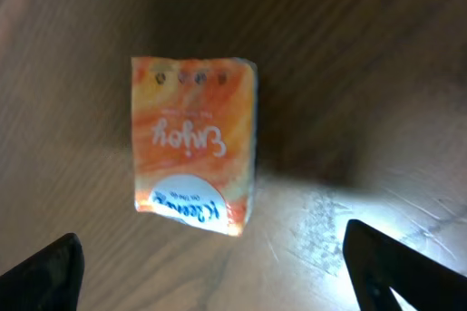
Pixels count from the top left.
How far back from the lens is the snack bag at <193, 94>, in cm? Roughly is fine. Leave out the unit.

12

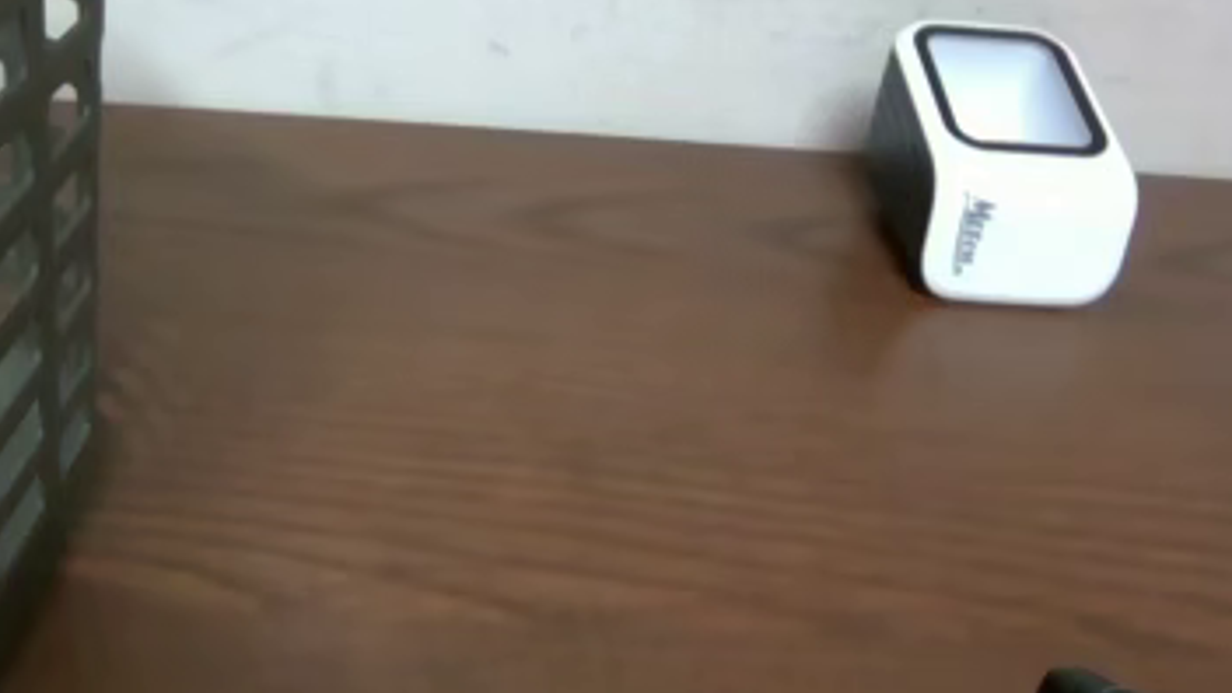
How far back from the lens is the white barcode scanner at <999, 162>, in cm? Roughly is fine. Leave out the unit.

47

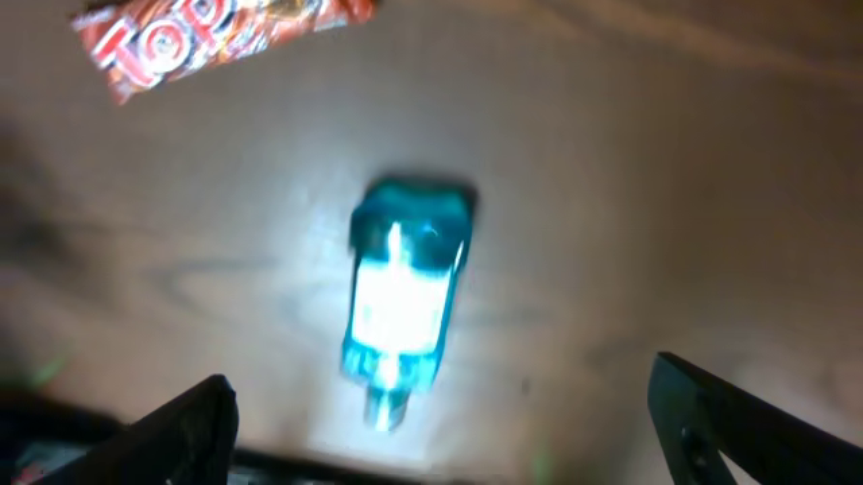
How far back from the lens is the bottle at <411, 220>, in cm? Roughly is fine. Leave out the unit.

27

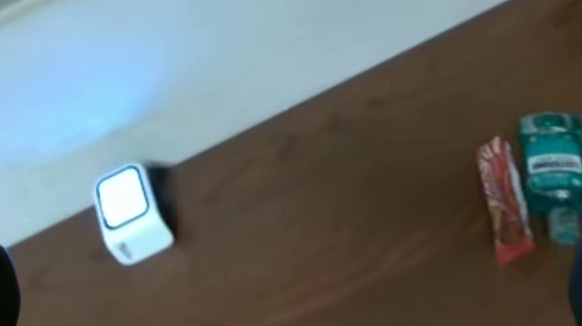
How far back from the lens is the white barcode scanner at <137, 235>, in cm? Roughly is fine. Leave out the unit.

79

